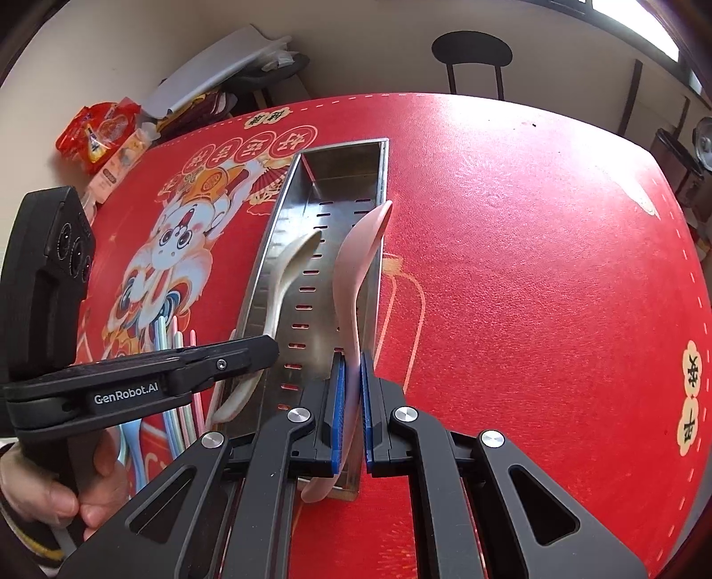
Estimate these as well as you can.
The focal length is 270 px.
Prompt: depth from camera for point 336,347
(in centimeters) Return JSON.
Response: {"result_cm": 19.6}

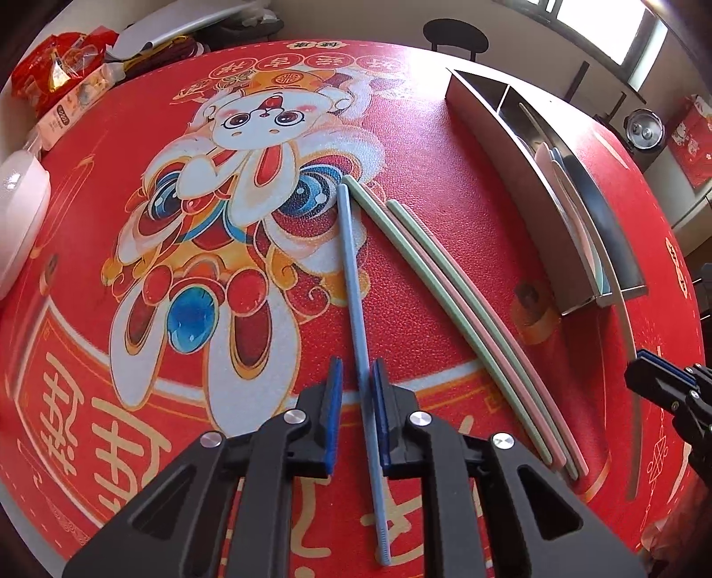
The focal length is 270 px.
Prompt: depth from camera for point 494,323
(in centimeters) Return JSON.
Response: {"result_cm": 14.1}

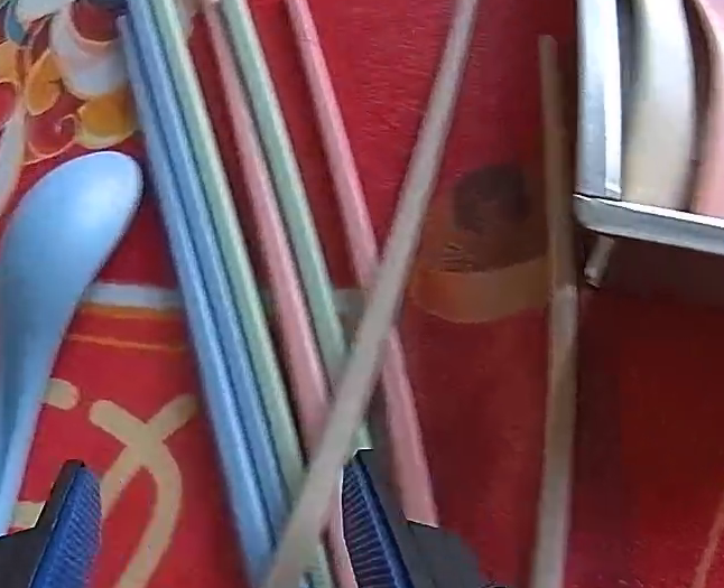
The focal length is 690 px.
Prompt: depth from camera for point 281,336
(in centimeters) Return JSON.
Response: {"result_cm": 16.2}

